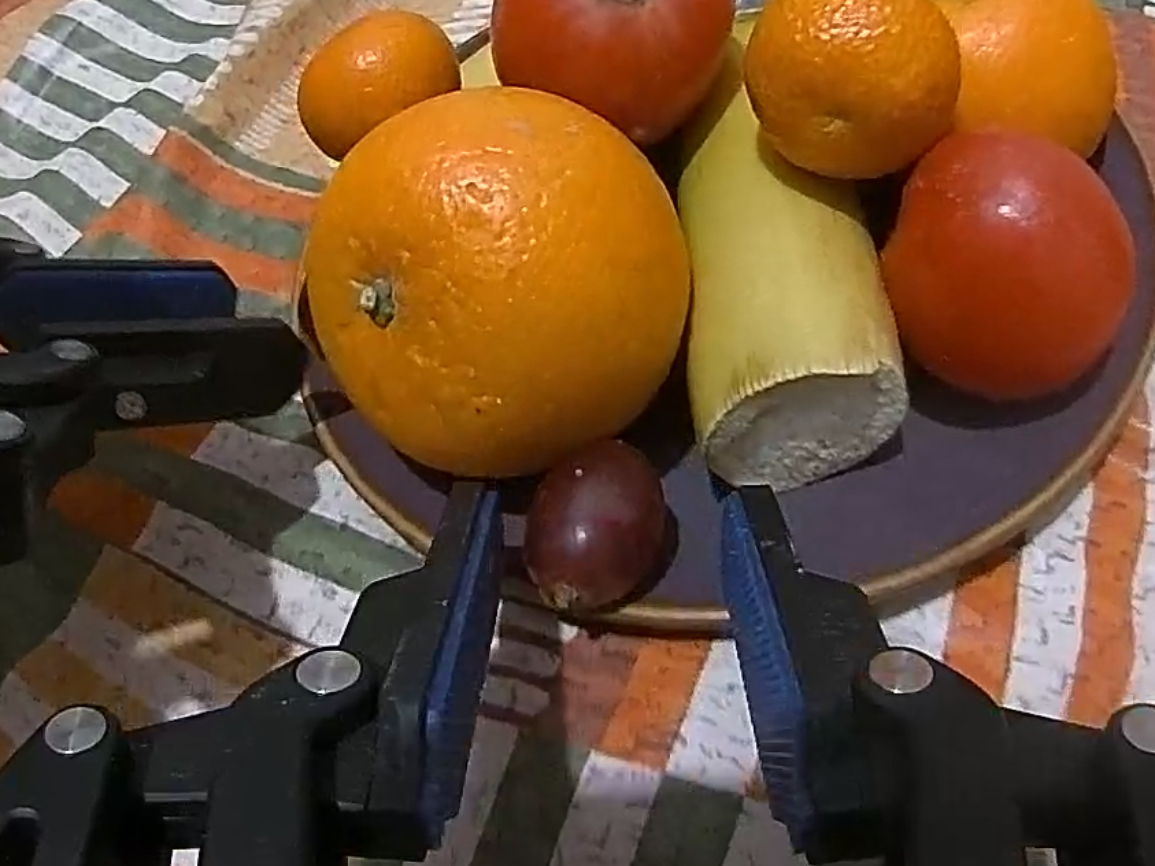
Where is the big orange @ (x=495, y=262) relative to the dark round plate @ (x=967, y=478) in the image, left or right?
Left
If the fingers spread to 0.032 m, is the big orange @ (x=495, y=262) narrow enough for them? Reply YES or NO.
NO
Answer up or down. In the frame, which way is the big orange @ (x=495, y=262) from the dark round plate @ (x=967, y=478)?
Up
